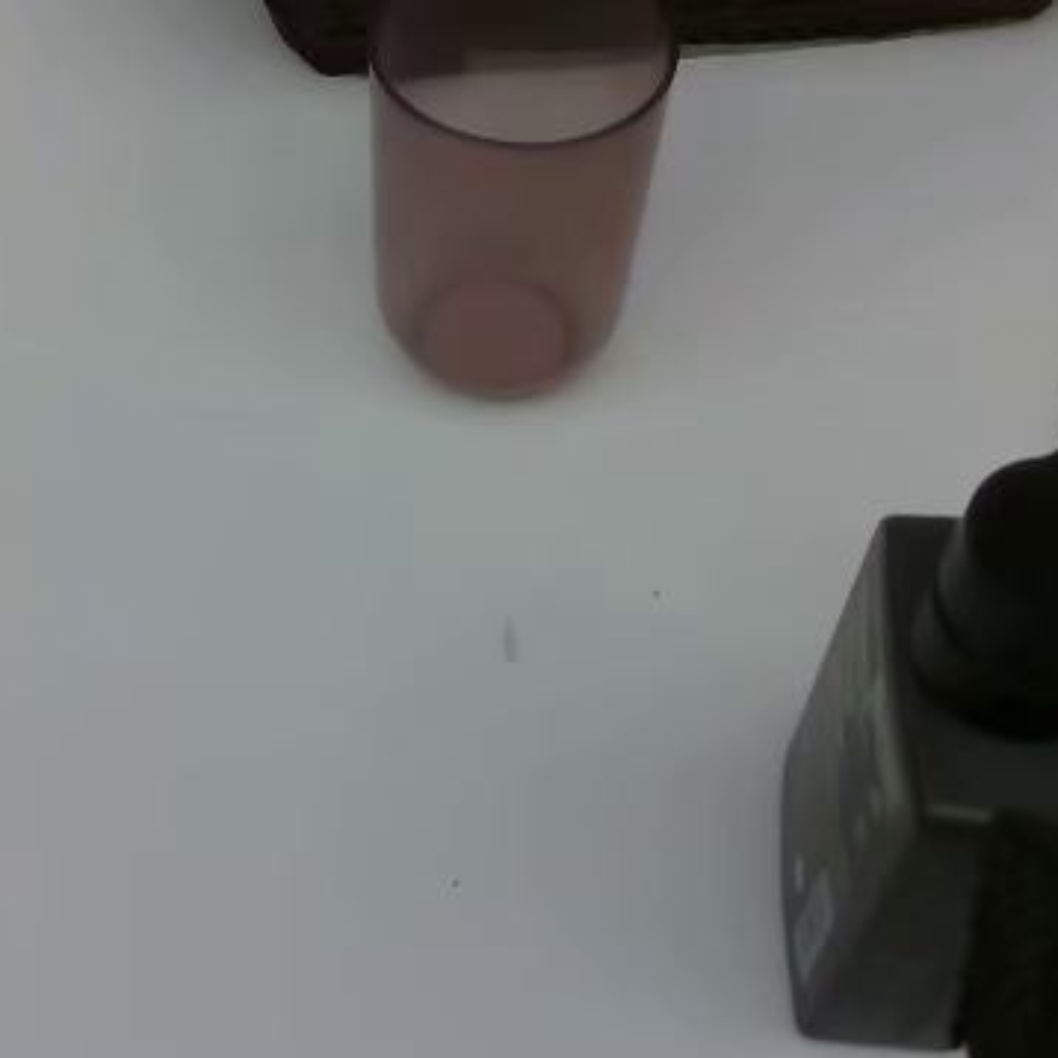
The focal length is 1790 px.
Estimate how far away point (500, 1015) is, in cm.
34.4
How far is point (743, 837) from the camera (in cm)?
36.7
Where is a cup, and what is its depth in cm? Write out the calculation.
Position in the image: (518, 193)
Edge pixels: (374, 141), (645, 201)
Size in the image = √((645 - 374)² + (201 - 141)²) = 278 px
True size ≈ 6.1 cm
Distance from the camera = focal length × true size / size in the image = 1790 × 6.1 / 278 = 39.3 cm
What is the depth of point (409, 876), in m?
0.362
